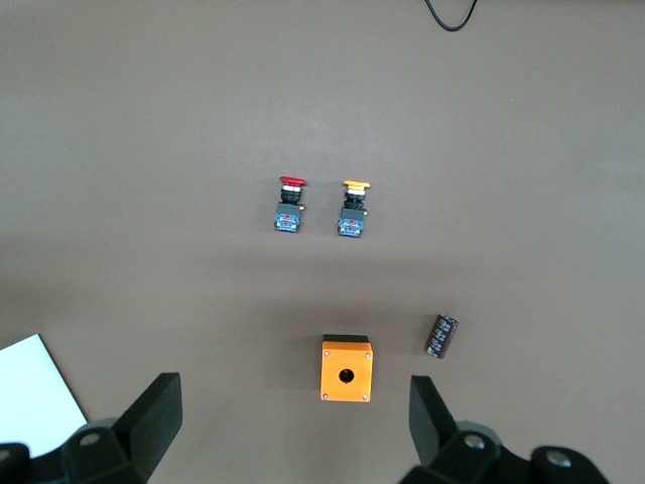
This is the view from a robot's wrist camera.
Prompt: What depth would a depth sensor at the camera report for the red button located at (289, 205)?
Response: 22.1 inches from the camera.

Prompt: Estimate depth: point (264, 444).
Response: Close to 25.3 inches.

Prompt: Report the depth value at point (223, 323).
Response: Approximately 24.2 inches.

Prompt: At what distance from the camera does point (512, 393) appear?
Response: Point (512, 393) sits about 24.8 inches away.

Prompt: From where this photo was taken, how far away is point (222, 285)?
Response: It's roughly 23.9 inches from the lens.

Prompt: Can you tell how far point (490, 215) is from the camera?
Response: About 23.2 inches.

